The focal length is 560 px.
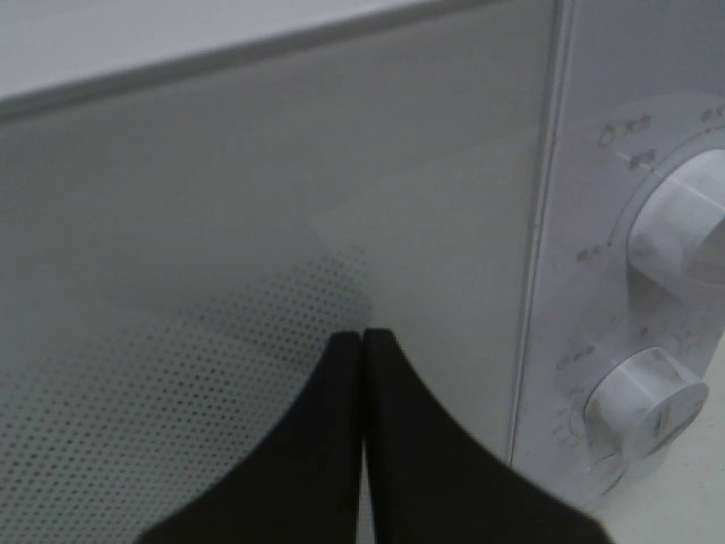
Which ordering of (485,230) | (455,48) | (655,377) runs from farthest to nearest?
(655,377) → (485,230) → (455,48)

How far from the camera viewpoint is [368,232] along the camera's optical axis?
113 millimetres

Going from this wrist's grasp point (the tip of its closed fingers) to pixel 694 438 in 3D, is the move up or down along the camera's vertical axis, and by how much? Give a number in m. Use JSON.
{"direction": "down", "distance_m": 0.065}

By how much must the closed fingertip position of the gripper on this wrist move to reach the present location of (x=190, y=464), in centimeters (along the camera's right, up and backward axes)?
(-3.7, -1.5, -0.2)

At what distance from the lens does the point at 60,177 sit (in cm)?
8.5

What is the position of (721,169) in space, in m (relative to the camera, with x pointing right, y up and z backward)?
(0.082, 0.018, -0.129)

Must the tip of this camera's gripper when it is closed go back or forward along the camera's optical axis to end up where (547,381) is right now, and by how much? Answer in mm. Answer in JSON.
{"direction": "forward", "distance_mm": 41}

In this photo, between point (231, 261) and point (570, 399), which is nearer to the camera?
point (231, 261)

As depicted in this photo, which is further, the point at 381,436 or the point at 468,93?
the point at 468,93

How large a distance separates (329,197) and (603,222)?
0.071 metres

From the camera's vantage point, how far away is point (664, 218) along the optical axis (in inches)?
5.20

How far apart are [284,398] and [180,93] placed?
0.070 meters

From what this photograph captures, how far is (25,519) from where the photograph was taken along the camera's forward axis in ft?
0.364

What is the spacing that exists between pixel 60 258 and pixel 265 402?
5.4cm

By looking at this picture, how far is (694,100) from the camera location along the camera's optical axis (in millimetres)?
126

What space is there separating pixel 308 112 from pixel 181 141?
0.021m

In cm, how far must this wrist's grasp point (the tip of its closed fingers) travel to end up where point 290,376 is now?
1.6

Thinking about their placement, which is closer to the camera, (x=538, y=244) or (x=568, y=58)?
(x=568, y=58)

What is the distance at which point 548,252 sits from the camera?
0.440 ft

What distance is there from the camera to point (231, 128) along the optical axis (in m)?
0.091

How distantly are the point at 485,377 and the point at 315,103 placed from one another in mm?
94

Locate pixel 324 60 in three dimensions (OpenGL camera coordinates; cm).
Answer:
(-0.6, 3.1, -9.2)

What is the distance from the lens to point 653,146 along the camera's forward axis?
5.05 inches

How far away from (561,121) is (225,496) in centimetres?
9.4

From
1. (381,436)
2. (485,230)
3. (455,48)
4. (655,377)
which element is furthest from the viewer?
(655,377)

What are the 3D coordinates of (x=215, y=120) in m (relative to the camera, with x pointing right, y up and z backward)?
(-0.023, 0.020, -0.090)

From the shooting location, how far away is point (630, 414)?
0.162 metres
